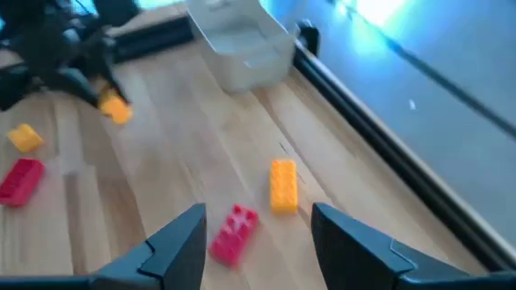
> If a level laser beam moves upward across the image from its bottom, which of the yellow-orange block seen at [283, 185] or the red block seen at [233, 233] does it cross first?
The red block
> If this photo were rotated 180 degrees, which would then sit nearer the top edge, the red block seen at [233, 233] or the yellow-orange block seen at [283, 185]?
The red block
